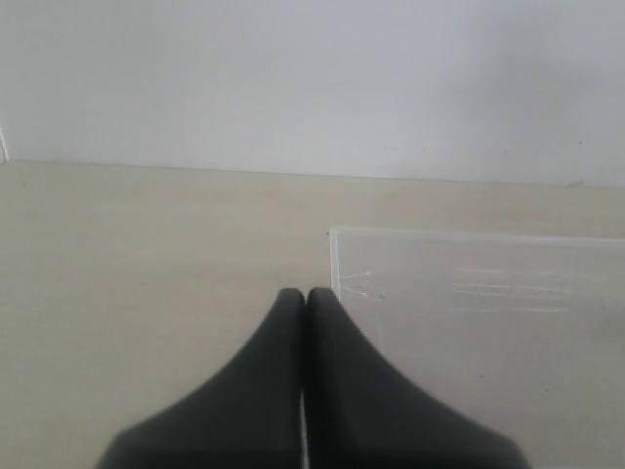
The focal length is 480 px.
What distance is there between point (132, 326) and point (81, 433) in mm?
101

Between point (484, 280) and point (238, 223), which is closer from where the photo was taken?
point (484, 280)

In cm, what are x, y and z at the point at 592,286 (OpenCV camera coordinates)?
(27.1, 7.1, 46.7)

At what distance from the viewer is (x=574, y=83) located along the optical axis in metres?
0.607

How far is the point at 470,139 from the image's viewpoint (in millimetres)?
655

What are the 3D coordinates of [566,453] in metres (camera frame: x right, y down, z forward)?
(0.163, 0.153, 0.308)

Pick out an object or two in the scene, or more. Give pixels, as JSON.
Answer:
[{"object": "clear box", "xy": [469, 294]}]

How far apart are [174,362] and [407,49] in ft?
1.477

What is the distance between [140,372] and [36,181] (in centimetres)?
41.2

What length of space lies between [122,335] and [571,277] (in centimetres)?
41.3

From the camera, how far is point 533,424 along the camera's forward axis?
1.085ft

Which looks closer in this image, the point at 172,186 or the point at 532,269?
the point at 532,269

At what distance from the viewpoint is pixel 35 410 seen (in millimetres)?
342

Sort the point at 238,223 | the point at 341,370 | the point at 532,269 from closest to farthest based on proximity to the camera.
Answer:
the point at 341,370, the point at 532,269, the point at 238,223

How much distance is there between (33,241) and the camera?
0.524 meters

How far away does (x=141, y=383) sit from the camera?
36.3cm

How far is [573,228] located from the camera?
57.2 cm

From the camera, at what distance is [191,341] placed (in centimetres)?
40.0
